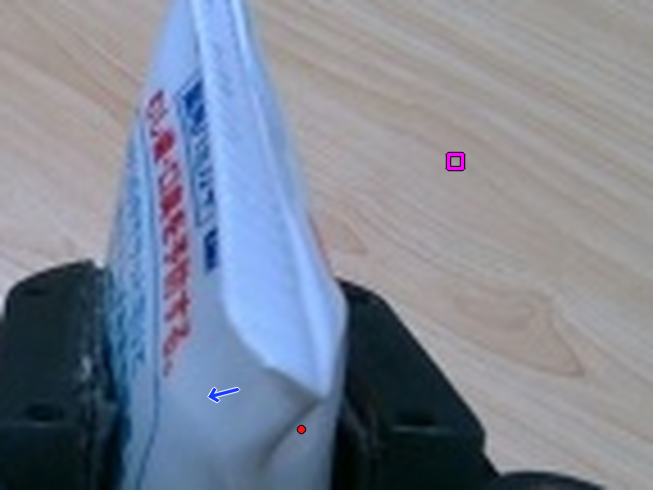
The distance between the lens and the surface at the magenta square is 325 millimeters.
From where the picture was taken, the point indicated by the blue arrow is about 71 millimeters away.
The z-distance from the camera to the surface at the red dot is 71 millimeters.
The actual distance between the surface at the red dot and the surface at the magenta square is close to 260 millimeters.
